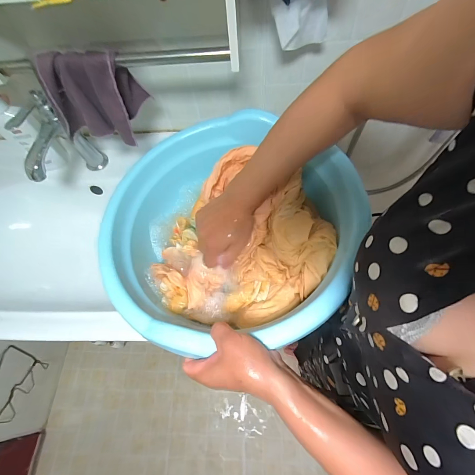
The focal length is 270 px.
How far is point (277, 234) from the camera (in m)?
0.39
